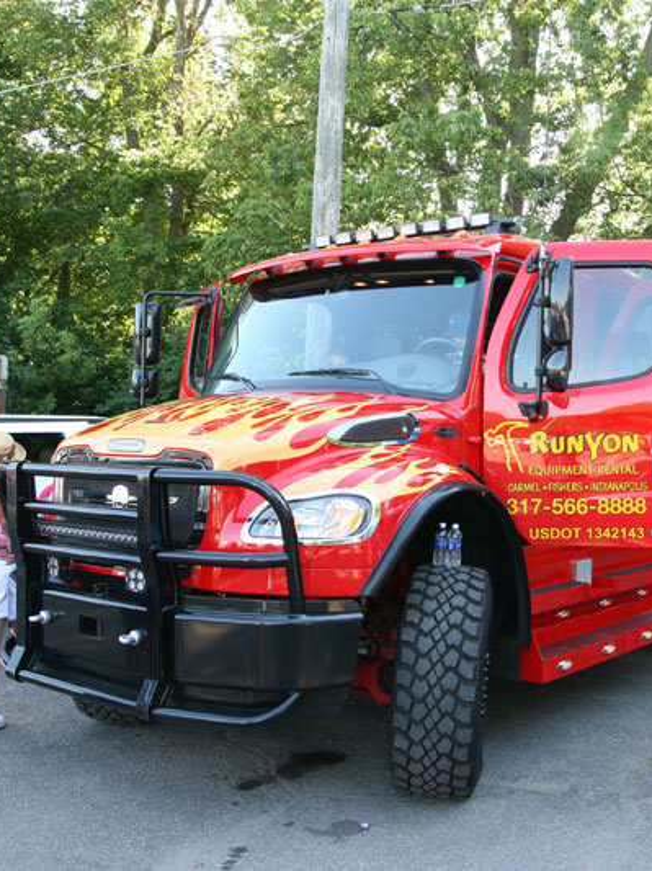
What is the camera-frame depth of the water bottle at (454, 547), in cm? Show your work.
Edges: (455, 523), (455, 567)
True span parallel to the image plane: about 20.6 cm
Span in pixels = 567 - 523 = 44 px
Focal length: about 920 px
Distance from the camera = focal length * true span / span in pixels = 920 * 20.6 / 44 = 430.7 cm
